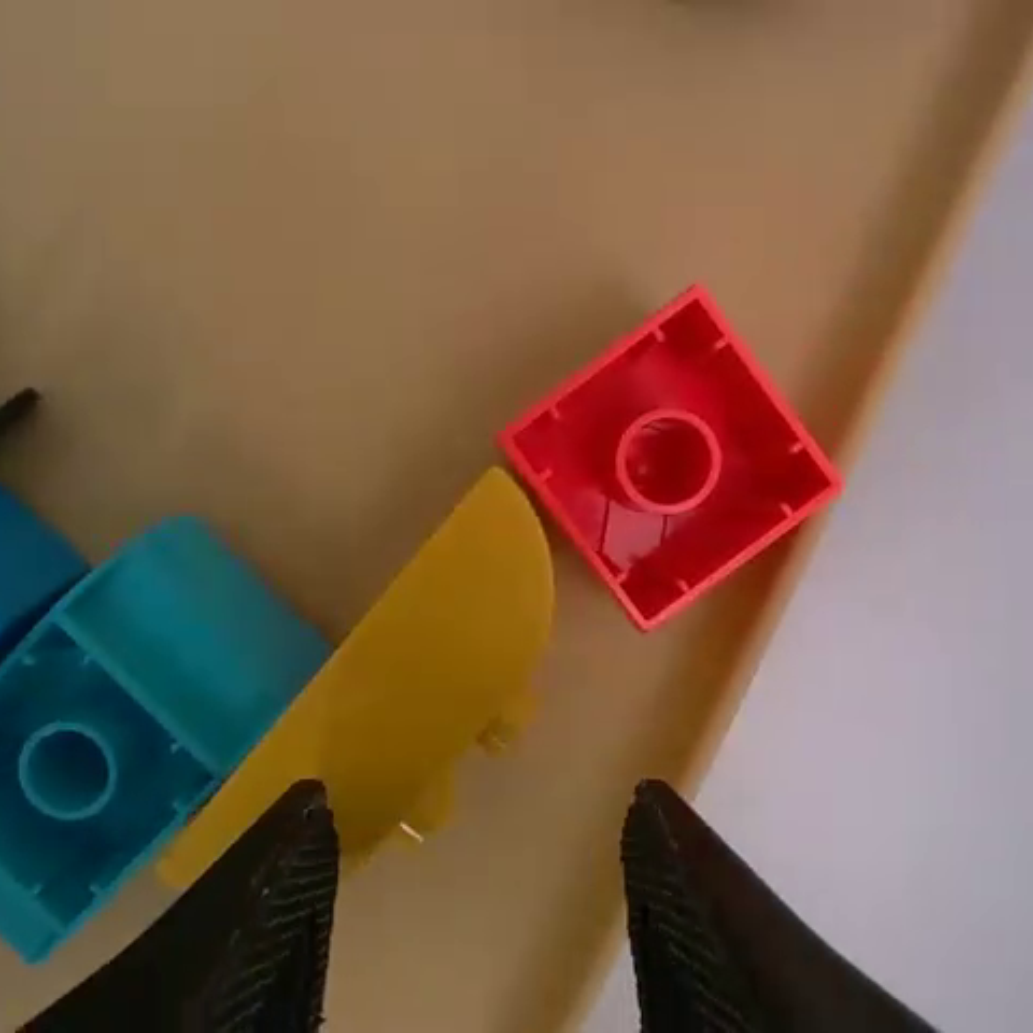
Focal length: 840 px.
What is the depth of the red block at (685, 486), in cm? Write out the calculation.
Actual span ~ 3.2 cm
Edge pixels: (594, 362), (742, 563)
Apparent span = sqrt((742 - 594)**2 + (563 - 362)**2) = 250 px
Distance from the camera = focal length * actual span / apparent span = 840 * 3.2 / 250 = 10.8 cm
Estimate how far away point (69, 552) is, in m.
0.130
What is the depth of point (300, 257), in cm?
12.8
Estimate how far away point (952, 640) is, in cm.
13.1
